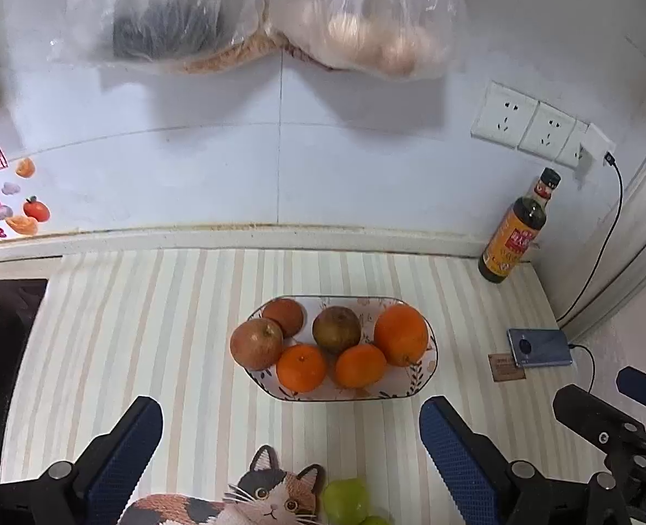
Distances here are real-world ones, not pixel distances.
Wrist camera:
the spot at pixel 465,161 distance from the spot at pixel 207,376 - 49.3 cm.
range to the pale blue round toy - Not in frame.
